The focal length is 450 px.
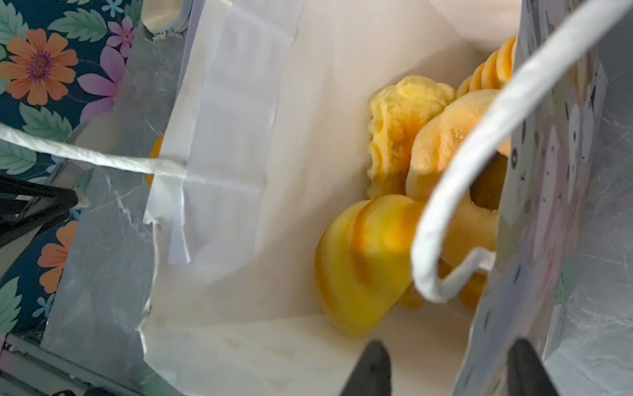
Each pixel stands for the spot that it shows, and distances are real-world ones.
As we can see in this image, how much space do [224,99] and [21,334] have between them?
73.2cm

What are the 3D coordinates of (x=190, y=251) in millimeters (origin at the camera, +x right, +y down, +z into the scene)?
(-48, 18, 216)

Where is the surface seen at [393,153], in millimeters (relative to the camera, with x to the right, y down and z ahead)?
(50, -27, 288)

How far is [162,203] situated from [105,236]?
565 mm

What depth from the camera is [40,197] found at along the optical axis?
517 millimetres

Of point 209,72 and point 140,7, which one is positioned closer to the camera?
point 209,72

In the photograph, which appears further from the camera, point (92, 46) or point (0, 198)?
point (92, 46)

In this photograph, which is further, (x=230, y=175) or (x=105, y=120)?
(x=105, y=120)

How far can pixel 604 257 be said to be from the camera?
31.9cm

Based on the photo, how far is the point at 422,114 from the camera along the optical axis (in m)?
0.281

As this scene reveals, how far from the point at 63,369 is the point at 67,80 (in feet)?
1.270

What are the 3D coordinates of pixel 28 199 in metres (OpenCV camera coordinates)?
(-0.260, -0.009, 0.530)

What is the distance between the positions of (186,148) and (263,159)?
0.139 feet

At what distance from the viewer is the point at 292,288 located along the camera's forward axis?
0.859 ft

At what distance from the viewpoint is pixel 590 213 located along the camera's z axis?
328mm

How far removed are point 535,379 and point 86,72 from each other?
2.891 feet

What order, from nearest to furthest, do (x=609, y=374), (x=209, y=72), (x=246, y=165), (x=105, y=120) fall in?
(x=209, y=72)
(x=246, y=165)
(x=609, y=374)
(x=105, y=120)

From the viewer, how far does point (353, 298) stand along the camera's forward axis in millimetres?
229

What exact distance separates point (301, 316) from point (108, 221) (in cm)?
54.0

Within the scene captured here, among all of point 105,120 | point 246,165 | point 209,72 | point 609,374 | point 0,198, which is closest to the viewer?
point 209,72

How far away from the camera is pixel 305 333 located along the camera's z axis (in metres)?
0.244

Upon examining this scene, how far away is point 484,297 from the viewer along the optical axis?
127 mm

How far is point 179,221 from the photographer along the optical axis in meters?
0.213
